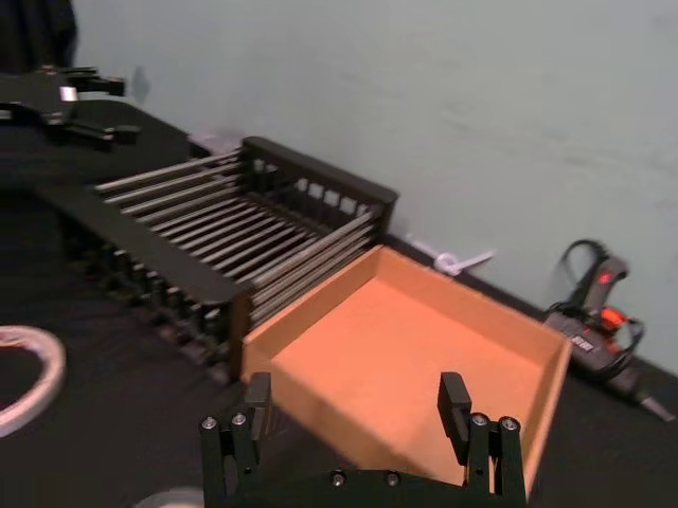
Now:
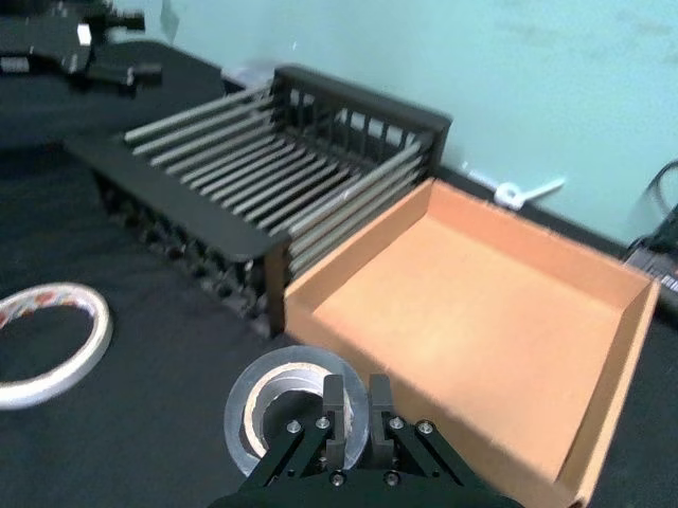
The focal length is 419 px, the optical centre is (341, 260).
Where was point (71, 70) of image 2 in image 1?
[52, 124]
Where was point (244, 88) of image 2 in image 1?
[211, 153]
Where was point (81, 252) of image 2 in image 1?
[35, 296]
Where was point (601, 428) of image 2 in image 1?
[524, 463]
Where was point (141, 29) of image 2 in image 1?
[120, 92]
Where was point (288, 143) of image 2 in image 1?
[250, 205]
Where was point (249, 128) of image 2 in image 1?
[214, 189]
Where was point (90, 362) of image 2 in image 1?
[39, 406]
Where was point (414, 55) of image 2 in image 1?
[367, 138]
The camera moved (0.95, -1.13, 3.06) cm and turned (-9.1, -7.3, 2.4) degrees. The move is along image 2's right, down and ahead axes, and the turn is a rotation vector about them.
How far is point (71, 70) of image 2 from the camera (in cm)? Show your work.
Match in image 1: (52, 124)
Lens distortion: small
Corrected for the turn = (52, 124) rotated by (9.1, 7.3, -2.4) degrees = (104, 71)
Shift in x = 104 - 71 = 33 px
Pixels from centre = 104 - 341 = -237 px
Depth = (focal length * move right - pixels from centre * move ahead) / shift = (419 * 0.95 - (-237) * 3.06) / 33 = (398.05 - (-725.22)) / 33 = 1123.27 / 33 = 34.0 cm
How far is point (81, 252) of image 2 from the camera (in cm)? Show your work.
Match in image 1: (35, 296)
Lens distortion: small
Corrected for the turn = (35, 296) rotated by (9.1, 7.3, -2.4) degrees = (111, 240)
Shift in x = 111 - 81 = 30 px
Pixels from centre = 111 - 341 = -230 px
Depth = (focal length * move right - pixels from centre * move ahead) / shift = (419 * 0.95 - (-230) * 3.06) / 30 = (398.05 - (-703.8)) / 30 = 1101.85 / 30 = 36.7 cm
